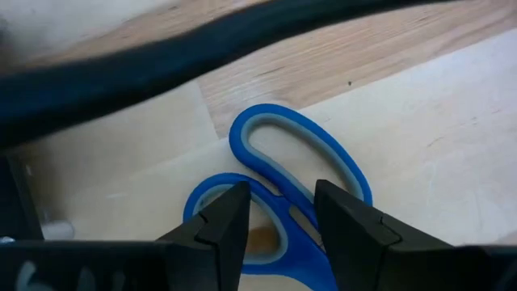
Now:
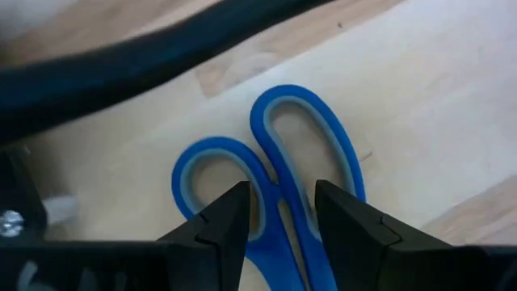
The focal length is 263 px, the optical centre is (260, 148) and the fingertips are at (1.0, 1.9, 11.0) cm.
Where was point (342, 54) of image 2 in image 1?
[349, 109]
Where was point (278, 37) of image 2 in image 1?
[291, 87]
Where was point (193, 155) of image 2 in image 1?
[205, 191]
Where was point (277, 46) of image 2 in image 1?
[290, 95]
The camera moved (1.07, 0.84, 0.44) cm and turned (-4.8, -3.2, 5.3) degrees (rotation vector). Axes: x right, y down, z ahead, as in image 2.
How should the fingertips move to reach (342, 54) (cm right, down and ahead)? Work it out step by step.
Same point in image 1: (349, 109)
Lens distortion: small
Without the rotation = (349, 109) rotated by (4.8, 3.2, -5.3) degrees = (362, 76)
Disparity in y = 76 - 54 = 22 px
Pixels from centre = 76 - 148 = -72 px
Depth = (focal length · move down - pixels from centre · move ahead) / disparity = (263 · 0.84 - (-72) · 0.44) / 22 = (220.92 - (-31.68)) / 22 = 252.6 / 22 = 11.5 cm
Right of the camera = (x - centre x) · depth / focal length = (342 - 260) · 11.5 / 263 = 3.6 cm
Down from the camera = (y - centre y) · depth / focal length = (54 - 148) · 11.5 / 263 = -4.1 cm
From the fingertips = (right, down, depth) - fingertips = (3.6, -4.1, 11.5) - (1.0, 1.9, 11.0) = (2.6, -6.0, 0.5) cm
Between the fingers? no
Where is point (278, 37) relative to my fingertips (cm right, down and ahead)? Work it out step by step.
Same point in image 1: (291, 87)
Lens distortion: small
Without the rotation = (291, 87) rotated by (4.8, 3.2, -5.3) degrees = (300, 59)
Disparity in x = 300 - 278 = 22 px
Pixels from centre = 300 - 260 = 40 px
Depth = (focal length · move right - pixels from centre · move ahead) / disparity = (263 · 1.07 - 40 · 0.44) / 22 = (281.41 - 17.6) / 22 = 263.81 / 22 = 12.0 cm
Right of the camera = (x - centre x) · depth / focal length = (278 - 260) · 12.0 / 263 = 0.8 cm
Down from the camera = (y - centre y) · depth / focal length = (37 - 148) · 12.0 / 263 = -5.1 cm
From the fingertips = (right, down, depth) - fingertips = (0.8, -5.1, 12.0) - (1.0, 1.9, 11.0) = (-0.2, -7.0, 1.0) cm
Between the fingers? no
